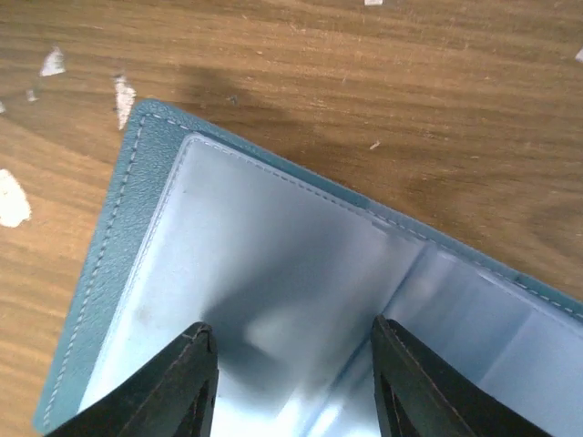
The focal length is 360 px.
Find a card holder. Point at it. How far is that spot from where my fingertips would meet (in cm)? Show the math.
Where the fingertips would meet: at (294, 342), depth ≈ 9.6 cm
Card holder: at (221, 234), depth ≈ 9.4 cm
Forward = object depth − fingertip depth = 9.4 − 9.6 = -0.2 cm
Right of the fingertips ≈ -1.9 cm
Down from the fingertips ≈ -2.9 cm
Straight-line distance = √(forward² + right² + down²) = √((-0.2)² + (-1.9)² + (-2.9)²) = 3.5 cm
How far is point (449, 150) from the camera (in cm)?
8.7
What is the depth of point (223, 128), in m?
0.097
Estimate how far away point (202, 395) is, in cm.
8.7
